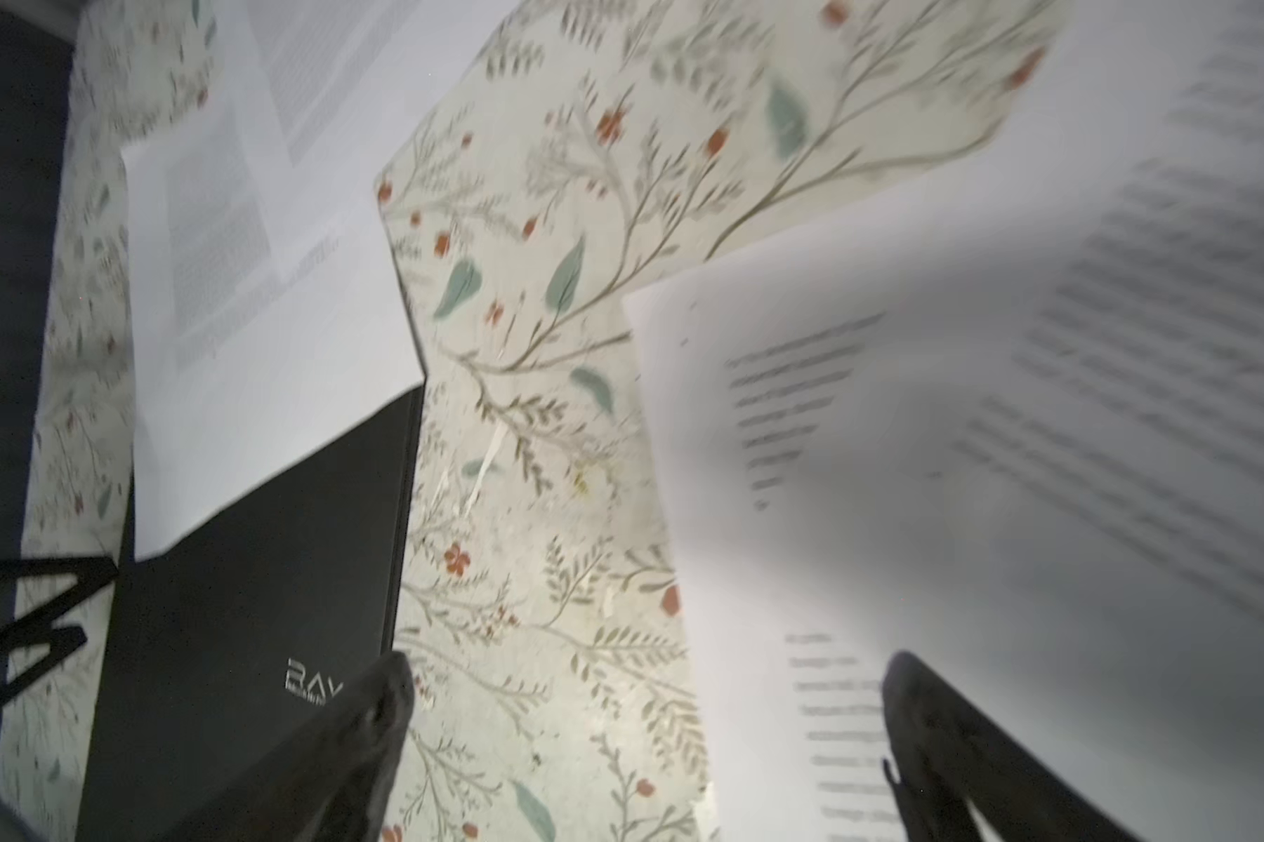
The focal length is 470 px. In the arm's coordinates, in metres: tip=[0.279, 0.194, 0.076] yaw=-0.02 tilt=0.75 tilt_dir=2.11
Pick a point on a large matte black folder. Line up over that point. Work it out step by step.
Large matte black folder: at (250, 621)
Going straight down, the gripper lands at: (736, 605)
Error right in the picture ~ -0.279 m
Error up in the picture ~ -0.035 m
Picture right, in the arm's axes = (cos(yaw), sin(yaw)) = (cos(-0.02), sin(-0.02)) = (1.000, -0.020)
Picture up, in the arm's axes = (-sin(yaw), cos(yaw)) = (0.020, 1.000)
Move = error right * picture right + error up * picture up = -0.279 * (1.000, -0.020) + (-0.035) * (0.020, 1.000) = (-0.280, -0.029) m
New position = tip + move = (0.279, 0.194) + (-0.280, -0.029) = (-0.001, 0.165) m
Length of the move = sqrt((-0.280)**2 + (-0.029)**2) = 0.281 m
Already lined up (within 0.02 m)? 0.281 >= 0.02, so no
